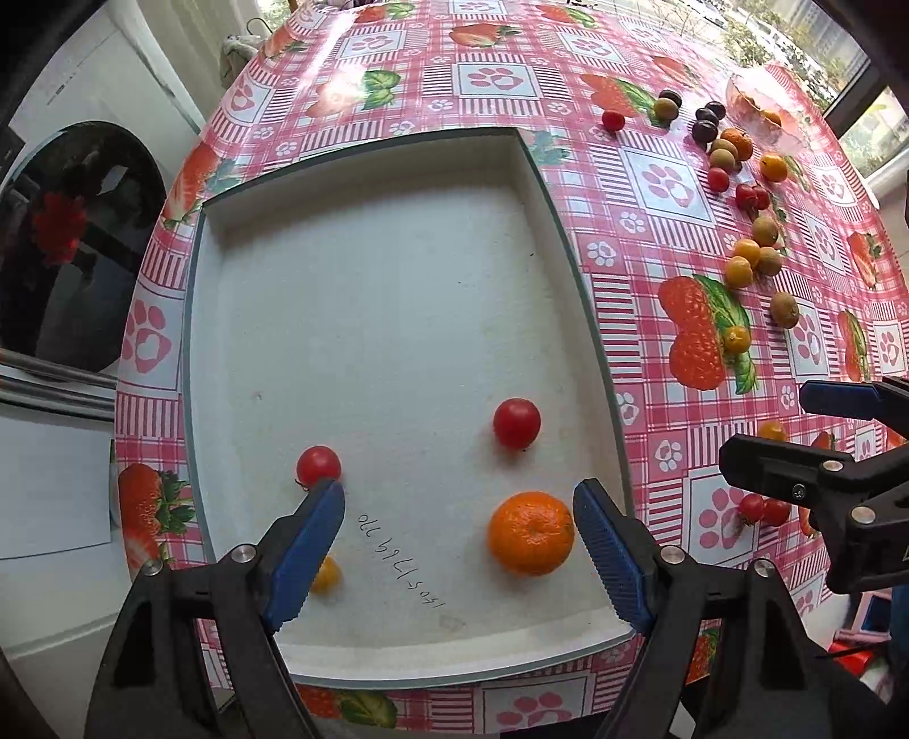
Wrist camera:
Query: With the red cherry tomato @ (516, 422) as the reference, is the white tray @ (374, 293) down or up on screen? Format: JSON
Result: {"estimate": "up"}
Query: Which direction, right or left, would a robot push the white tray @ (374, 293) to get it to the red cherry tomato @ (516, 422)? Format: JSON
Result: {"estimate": "right"}
